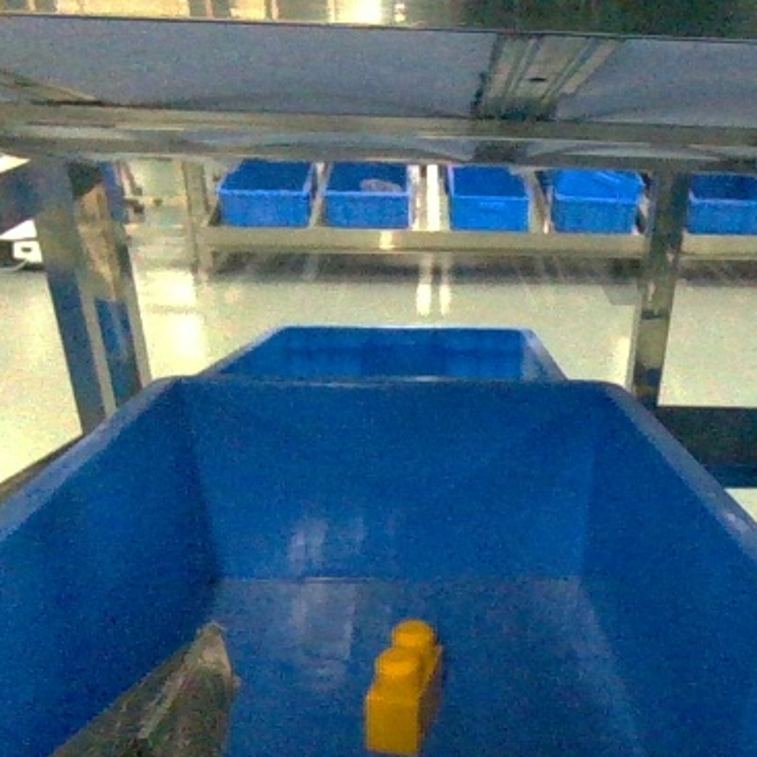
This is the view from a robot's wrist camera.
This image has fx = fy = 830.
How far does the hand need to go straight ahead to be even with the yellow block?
about 28.3 cm
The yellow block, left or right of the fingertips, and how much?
left: 5.4 cm
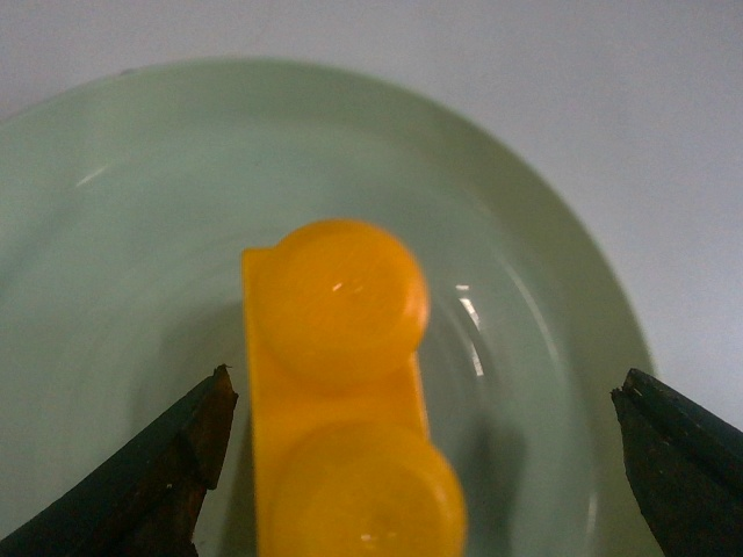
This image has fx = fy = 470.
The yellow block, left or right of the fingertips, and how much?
left: 1.2 cm
